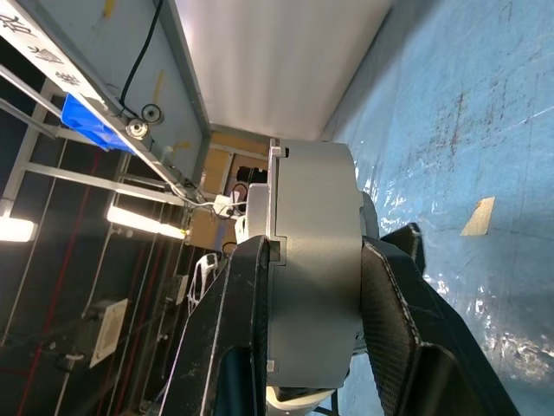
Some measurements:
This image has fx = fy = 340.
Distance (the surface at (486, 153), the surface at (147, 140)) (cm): 62
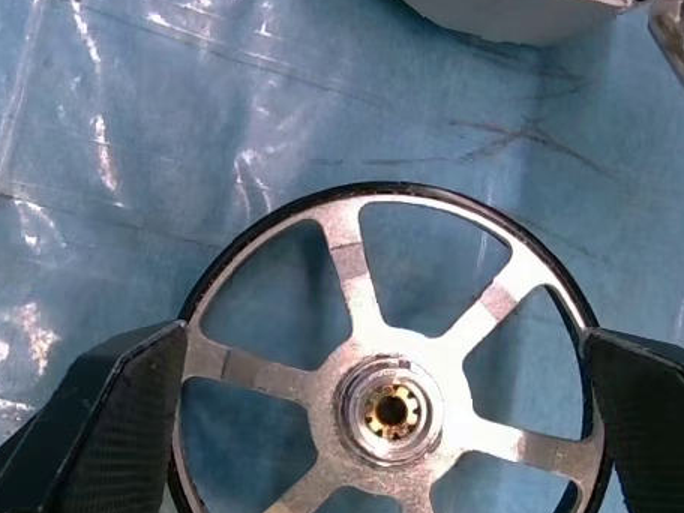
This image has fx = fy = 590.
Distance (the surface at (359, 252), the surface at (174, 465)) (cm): 5
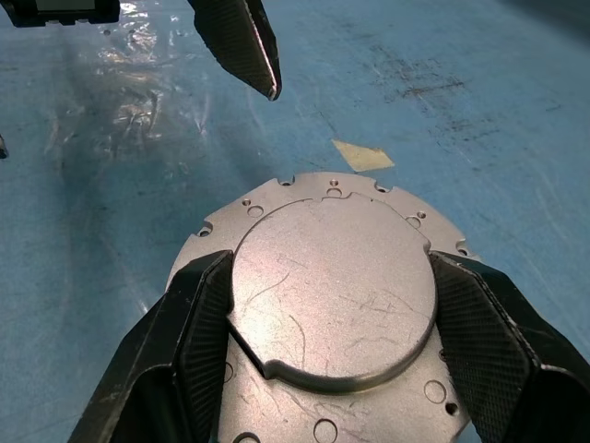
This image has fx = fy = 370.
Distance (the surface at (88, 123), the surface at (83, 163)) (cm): 3
